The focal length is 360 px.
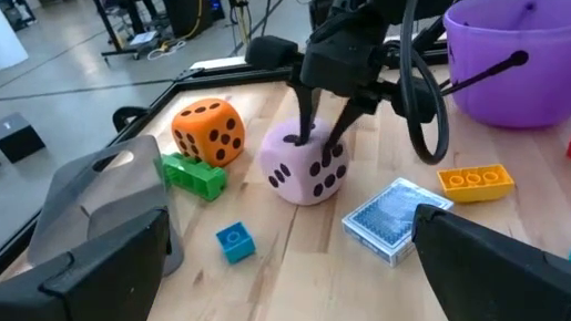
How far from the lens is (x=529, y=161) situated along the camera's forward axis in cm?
41.9

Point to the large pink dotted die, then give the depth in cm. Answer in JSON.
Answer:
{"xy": [308, 171], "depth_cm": 38.8}

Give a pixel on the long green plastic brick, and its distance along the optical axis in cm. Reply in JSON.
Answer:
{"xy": [194, 176], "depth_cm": 46.7}

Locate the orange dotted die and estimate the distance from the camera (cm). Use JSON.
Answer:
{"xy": [208, 131], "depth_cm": 49.3}

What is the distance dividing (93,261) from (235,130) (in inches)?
18.20

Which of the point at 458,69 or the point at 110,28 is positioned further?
the point at 110,28

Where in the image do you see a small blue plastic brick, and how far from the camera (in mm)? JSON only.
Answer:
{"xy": [234, 241], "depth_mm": 372}

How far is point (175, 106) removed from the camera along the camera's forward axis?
2.443 feet

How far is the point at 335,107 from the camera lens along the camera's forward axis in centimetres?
60.8

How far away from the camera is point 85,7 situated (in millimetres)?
6303

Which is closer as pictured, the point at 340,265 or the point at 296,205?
the point at 340,265

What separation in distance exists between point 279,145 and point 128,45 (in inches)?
181.36

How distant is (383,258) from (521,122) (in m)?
0.259

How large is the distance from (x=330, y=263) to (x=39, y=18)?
7576 millimetres

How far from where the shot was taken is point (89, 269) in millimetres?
65

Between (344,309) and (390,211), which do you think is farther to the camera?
(390,211)

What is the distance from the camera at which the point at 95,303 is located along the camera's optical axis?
6.6cm

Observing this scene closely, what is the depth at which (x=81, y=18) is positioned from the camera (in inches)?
238.46

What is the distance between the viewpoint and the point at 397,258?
34.0 cm

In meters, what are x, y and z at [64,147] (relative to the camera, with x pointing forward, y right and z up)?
(2.780, -1.790, 0.102)

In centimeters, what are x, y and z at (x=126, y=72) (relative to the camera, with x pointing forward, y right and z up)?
(398.5, -182.2, 101.1)
